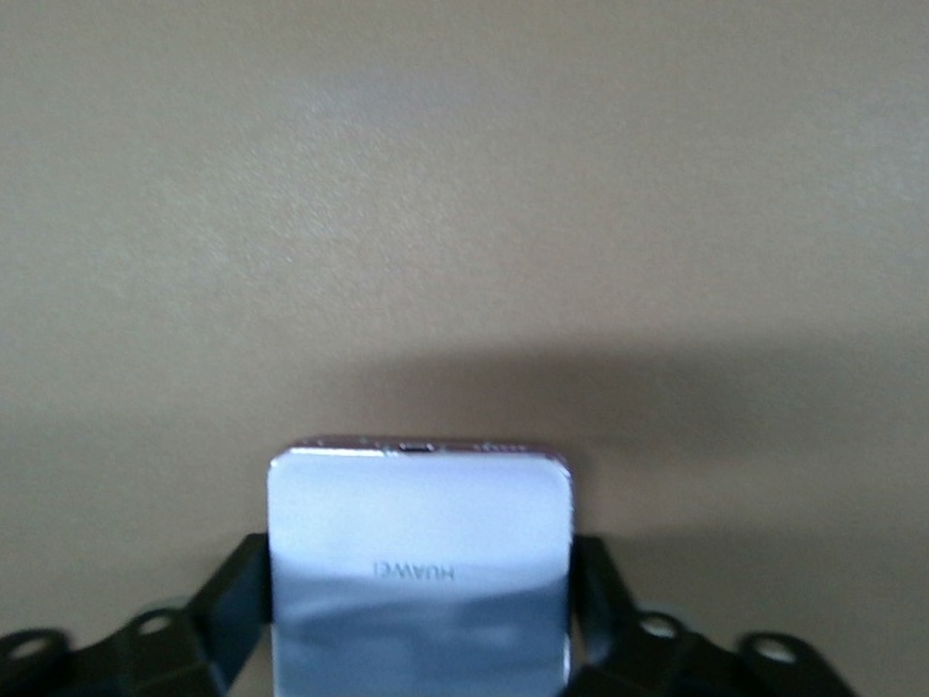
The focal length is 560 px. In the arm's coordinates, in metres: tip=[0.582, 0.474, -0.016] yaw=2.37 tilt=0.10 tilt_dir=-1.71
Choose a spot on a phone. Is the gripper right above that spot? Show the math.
Phone: pixel (421, 575)
Spot straight below the gripper: (431, 555)
Offset right in the image ≈ 0.002 m
Offset up in the image ≈ 0.007 m (measured in the arm's xy plane; from this camera angle, the point appears below the landing spot)
Image right, in the arm's axes = (cos(yaw), sin(yaw)) = (cos(2.37), sin(2.37)) = (-0.717, 0.697)
Image up, in the arm's axes = (-sin(yaw), cos(yaw)) = (-0.697, -0.717)
Move = offset right * image right + offset up * image up = 0.002 * (-0.717, 0.697) + 0.007 * (-0.697, -0.717) = (-0.006, -0.004) m
Target = tip + move = (0.582, 0.474) + (-0.006, -0.004) = (0.576, 0.470) m
Distance to move = sqrt((-0.006)^2 + (-0.004)^2) = 0.007 m
Lined up (within 0.02 m)? 0.007 < 0.02, so yes
